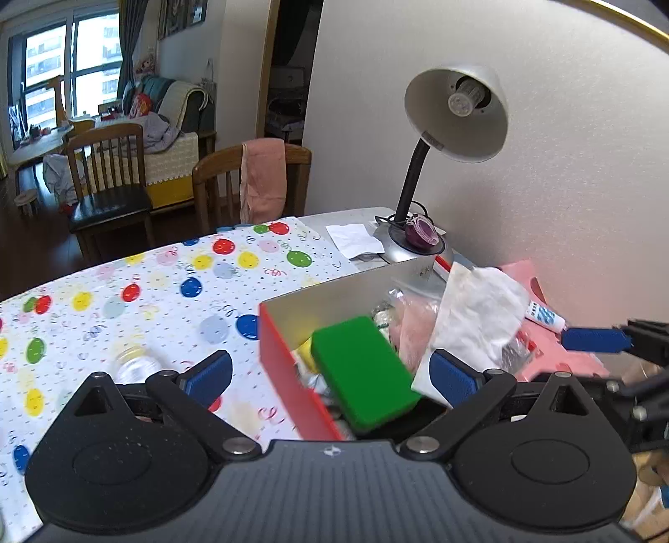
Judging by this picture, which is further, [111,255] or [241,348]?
[111,255]

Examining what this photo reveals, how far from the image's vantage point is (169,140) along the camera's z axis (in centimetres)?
146.6

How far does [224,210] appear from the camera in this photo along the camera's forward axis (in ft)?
3.373

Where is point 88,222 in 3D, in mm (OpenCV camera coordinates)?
(-1121, -258, 1104)

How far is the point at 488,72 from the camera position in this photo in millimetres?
309

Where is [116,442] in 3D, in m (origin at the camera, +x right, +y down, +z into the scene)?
(-0.049, 0.037, 0.051)

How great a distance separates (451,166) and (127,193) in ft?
4.867

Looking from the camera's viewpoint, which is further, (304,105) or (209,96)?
(304,105)

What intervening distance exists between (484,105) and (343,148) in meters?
0.652

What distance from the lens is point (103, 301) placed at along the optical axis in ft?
1.340

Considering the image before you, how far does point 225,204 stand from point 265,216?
0.482 ft

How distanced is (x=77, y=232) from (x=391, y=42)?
1.456m

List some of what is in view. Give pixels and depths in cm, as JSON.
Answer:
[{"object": "red-sided cardboard box", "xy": [288, 367], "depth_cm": 29.3}, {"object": "cut purple onion", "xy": [422, 234], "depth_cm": 56.5}, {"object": "balloon-printed tablecloth", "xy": [125, 300], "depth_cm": 41.9}, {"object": "white cloth", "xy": [476, 317], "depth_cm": 27.3}, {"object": "pink towel", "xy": [263, 179], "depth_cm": 101.9}, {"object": "grey desk lamp", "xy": [455, 112], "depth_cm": 35.1}]

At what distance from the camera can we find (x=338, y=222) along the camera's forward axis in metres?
0.688

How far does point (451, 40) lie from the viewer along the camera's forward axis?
0.528 meters

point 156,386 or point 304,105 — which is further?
point 304,105

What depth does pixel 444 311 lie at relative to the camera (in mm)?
271

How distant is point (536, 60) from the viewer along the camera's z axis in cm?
40.6
